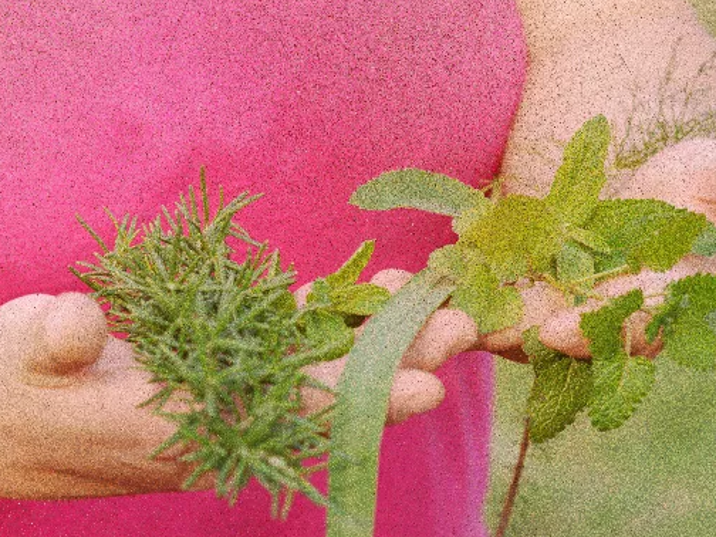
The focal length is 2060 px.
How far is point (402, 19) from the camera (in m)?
0.786
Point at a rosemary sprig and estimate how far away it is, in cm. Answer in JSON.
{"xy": [218, 343], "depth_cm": 65.1}
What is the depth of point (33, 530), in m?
0.766
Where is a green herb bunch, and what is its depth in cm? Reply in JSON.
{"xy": [577, 266], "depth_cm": 73.2}
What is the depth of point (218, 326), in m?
0.657
